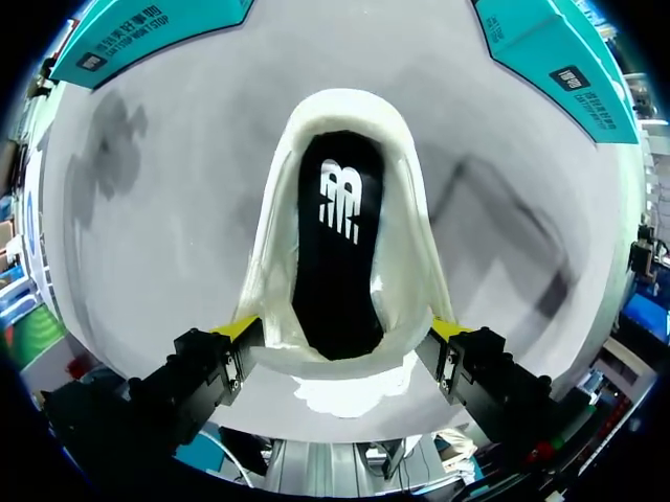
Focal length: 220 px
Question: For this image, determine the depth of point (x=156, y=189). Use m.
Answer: The depth is 0.182 metres.

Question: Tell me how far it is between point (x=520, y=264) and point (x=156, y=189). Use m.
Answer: That's roughly 0.449 metres.

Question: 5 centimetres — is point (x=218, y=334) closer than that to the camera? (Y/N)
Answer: N

